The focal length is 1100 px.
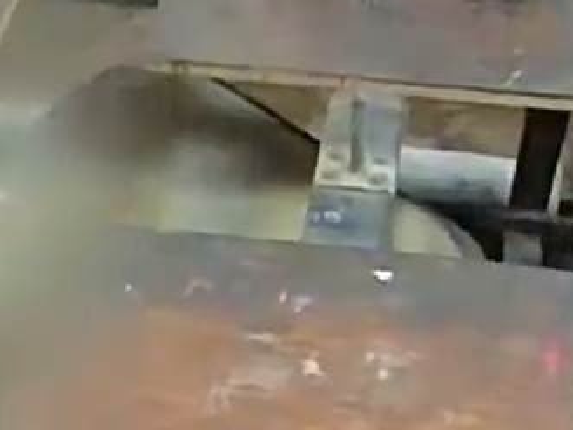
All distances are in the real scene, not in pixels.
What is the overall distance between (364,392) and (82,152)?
97.6 centimetres

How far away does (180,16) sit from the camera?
96.9 cm

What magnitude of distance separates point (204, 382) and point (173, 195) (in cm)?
91.2

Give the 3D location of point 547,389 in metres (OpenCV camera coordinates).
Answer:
(0.164, 0.109, 0.690)

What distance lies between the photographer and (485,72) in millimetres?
886

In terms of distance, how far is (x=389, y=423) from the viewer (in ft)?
2.224

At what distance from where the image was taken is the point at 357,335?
71.9 centimetres

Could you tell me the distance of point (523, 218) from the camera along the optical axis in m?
1.770

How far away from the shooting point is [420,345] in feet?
2.358

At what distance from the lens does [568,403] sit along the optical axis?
0.682 meters

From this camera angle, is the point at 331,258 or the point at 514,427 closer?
the point at 514,427

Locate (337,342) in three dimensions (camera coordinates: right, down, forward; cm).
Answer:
(3.3, 8.2, 71.4)

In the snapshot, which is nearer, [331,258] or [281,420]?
[281,420]

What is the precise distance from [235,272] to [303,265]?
0.048 meters

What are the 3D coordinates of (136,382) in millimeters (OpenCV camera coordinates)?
(-95, 106, 707)

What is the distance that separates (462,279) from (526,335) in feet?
0.192

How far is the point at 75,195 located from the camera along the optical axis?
5.231ft

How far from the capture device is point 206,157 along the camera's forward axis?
5.215ft

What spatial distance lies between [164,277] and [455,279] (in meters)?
0.203

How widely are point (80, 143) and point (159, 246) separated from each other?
812 mm
